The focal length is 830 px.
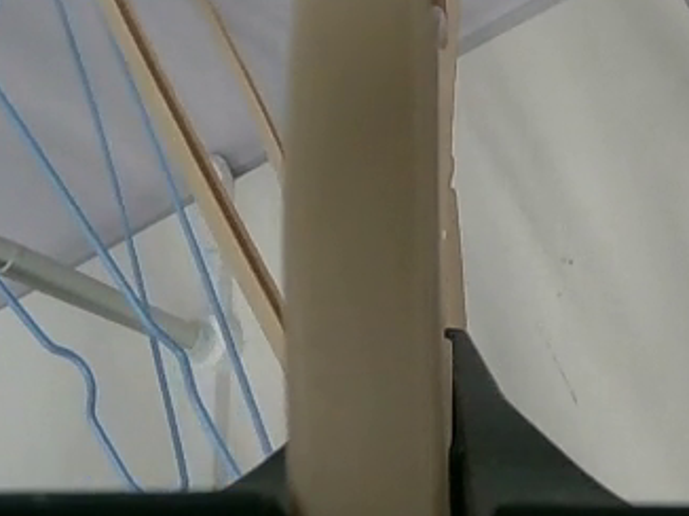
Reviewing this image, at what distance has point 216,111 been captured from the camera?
2.518 feet

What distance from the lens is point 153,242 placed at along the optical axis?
0.854 meters

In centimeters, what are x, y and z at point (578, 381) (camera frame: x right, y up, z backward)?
(17.3, -9.2, -59.9)

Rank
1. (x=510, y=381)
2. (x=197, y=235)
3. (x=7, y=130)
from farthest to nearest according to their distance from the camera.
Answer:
(x=197, y=235)
(x=7, y=130)
(x=510, y=381)

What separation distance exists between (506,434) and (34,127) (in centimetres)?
70.2

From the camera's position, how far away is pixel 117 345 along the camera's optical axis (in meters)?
0.830

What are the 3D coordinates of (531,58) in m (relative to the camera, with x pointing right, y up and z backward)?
(0.166, 0.177, -0.714)

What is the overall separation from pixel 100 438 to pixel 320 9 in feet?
2.589

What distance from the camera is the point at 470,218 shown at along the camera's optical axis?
2.248 ft

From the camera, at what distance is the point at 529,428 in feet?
0.321

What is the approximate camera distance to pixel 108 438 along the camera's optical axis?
31.27 inches

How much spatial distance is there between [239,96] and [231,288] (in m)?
0.176

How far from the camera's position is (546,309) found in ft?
2.052

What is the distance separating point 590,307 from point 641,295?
3.9cm

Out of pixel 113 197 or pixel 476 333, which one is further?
pixel 113 197

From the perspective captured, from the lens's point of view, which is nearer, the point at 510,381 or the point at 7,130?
the point at 510,381

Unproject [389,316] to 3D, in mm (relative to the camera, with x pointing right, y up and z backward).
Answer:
(3, -4, -59)

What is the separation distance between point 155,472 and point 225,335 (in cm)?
13.8

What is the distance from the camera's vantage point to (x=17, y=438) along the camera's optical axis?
2.799 feet

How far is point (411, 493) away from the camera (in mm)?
56

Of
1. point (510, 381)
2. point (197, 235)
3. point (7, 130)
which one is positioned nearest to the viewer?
point (510, 381)

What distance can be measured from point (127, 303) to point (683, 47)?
0.490m

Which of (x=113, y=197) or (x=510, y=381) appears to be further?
(x=113, y=197)
